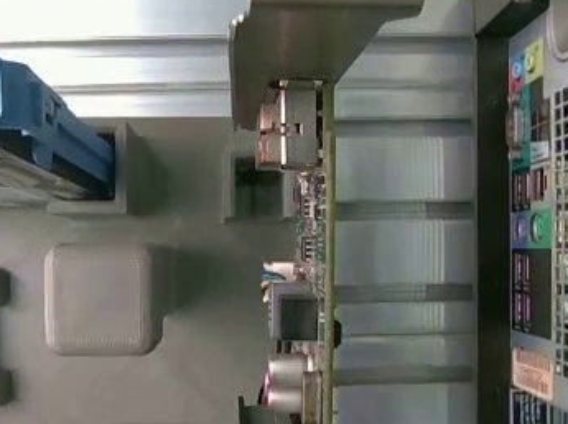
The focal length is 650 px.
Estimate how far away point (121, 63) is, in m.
0.31
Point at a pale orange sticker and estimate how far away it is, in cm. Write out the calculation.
Location: (530, 367)
Edges: (532, 352), (532, 393)
Span in pixels = 393 - 352 = 41 px
Real span ≈ 1.8 cm
Depth = focal length * real span / span in pixels = 650 * 1.8 / 41 = 28.5 cm
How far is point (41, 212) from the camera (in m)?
0.30
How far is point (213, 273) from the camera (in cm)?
30.6
